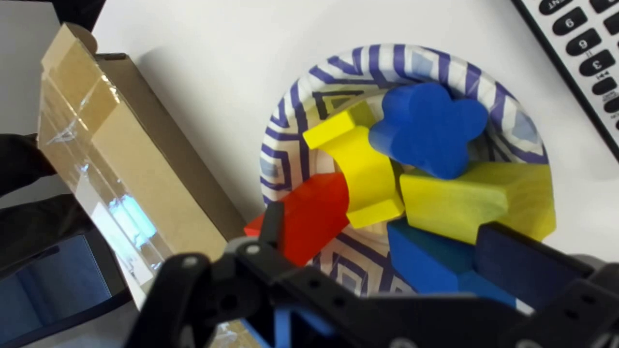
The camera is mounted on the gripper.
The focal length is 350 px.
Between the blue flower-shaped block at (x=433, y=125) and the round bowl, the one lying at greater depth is the round bowl.
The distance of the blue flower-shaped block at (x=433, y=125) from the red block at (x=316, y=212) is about 8.1 cm.
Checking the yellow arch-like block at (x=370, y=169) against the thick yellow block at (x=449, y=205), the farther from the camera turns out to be the yellow arch-like block.
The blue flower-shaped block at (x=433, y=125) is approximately 4.1 cm in width.
